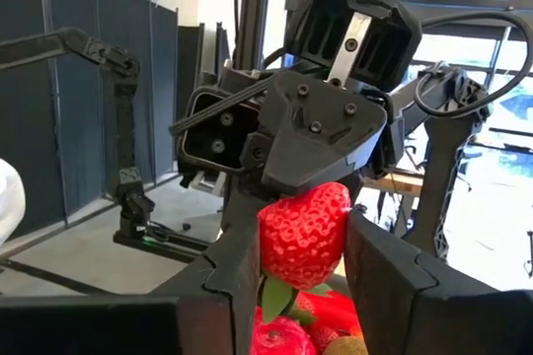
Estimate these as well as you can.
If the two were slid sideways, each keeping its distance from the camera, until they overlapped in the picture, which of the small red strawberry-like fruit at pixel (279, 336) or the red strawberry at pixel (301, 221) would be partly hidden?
the small red strawberry-like fruit
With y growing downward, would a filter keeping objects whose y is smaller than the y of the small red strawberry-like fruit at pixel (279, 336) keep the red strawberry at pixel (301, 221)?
yes
